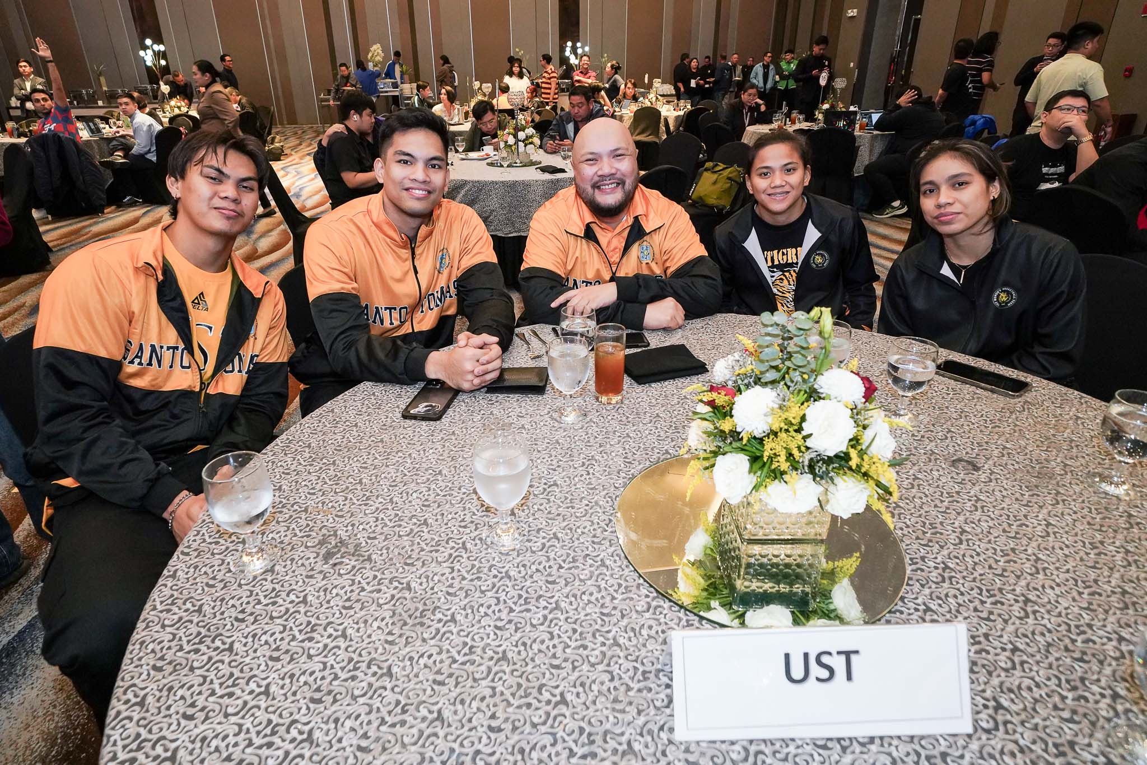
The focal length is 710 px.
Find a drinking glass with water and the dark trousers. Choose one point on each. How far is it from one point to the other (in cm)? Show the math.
Drinking glass with water: pixel (502, 480), depth ≈ 80.8 cm
Dark trousers: pixel (101, 583), depth ≈ 103.1 cm
Offset in the image plane ≈ 63.1 cm
Depth offset = 103.1 − 80.8 = 22.3 cm
Total distance = √(offset in the image plane² + depth offset²) = √(63.1² + 22.3²) = 66.9 cm
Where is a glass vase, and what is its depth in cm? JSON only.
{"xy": [771, 553], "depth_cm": 73.0}
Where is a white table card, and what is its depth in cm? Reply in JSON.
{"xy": [821, 681], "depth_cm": 63.6}
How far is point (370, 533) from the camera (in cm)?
84.1
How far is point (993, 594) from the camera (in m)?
0.749
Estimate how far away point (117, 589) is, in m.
1.029
